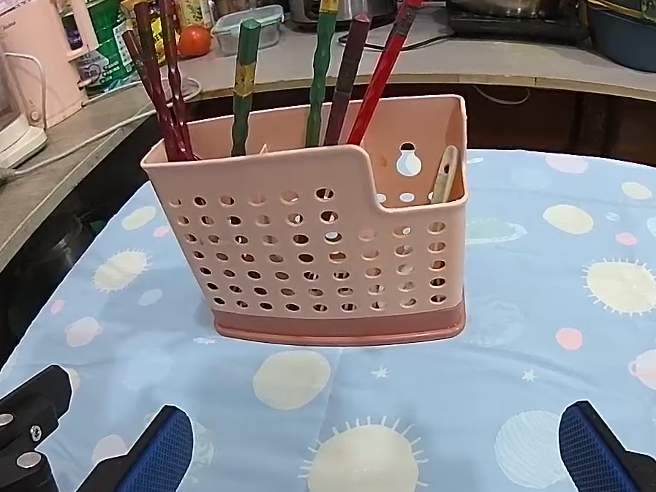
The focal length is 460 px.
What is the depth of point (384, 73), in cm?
23.7
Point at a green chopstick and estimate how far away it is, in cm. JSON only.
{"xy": [249, 32], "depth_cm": 16.0}
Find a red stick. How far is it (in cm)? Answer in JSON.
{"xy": [411, 2], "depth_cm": 21.8}
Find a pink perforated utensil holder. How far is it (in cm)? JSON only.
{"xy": [322, 243], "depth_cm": 25.5}
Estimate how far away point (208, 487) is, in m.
0.240
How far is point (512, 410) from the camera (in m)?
0.257
